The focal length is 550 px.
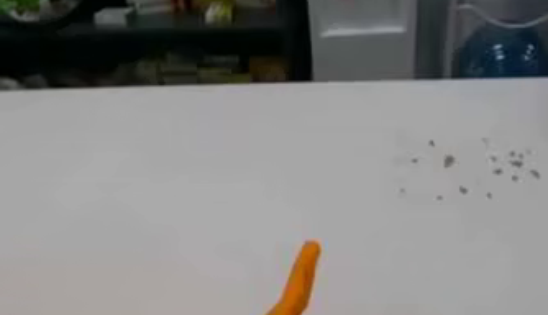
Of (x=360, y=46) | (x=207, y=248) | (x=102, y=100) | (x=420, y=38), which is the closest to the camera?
(x=207, y=248)

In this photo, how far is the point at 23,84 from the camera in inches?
85.20

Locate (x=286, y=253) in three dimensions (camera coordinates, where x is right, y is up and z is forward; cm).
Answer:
(0.9, -7.4, 41.1)

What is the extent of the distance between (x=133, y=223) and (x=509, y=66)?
1.393 metres

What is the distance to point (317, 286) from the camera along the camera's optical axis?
0.379 m

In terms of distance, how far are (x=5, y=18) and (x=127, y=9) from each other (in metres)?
0.454

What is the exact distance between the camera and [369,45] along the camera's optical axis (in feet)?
5.211

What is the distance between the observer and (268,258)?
40.9cm

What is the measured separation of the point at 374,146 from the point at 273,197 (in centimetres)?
11.3

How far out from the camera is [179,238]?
0.439 meters

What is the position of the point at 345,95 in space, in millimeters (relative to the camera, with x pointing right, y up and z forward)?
(76, 65, 600)

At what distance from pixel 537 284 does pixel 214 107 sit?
38.2 cm

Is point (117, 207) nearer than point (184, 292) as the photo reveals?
No

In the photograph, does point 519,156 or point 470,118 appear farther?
point 470,118

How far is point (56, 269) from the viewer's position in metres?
0.427

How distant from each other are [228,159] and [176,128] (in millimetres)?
96

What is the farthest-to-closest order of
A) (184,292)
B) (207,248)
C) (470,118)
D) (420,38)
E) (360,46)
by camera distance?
(420,38) > (360,46) > (470,118) > (207,248) > (184,292)

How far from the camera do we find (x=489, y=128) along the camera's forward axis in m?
0.514

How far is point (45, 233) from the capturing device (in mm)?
468

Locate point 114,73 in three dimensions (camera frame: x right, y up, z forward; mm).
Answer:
(-626, 325, 2143)

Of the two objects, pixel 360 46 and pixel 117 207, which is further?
pixel 360 46

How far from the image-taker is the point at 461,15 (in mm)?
1641

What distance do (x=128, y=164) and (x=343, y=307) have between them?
0.282 m
